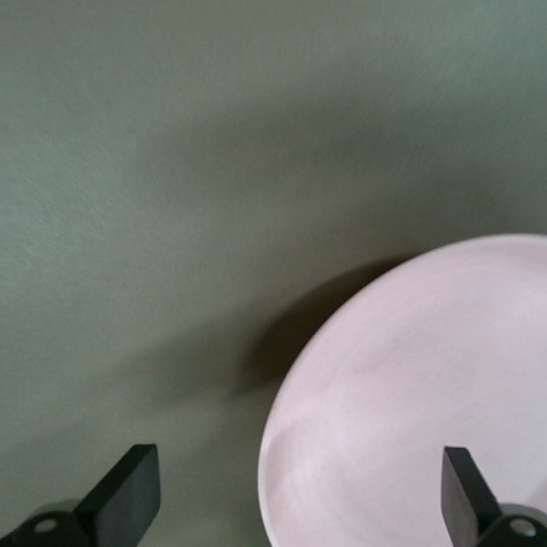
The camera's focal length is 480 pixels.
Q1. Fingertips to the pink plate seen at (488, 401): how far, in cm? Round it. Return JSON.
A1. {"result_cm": 12}

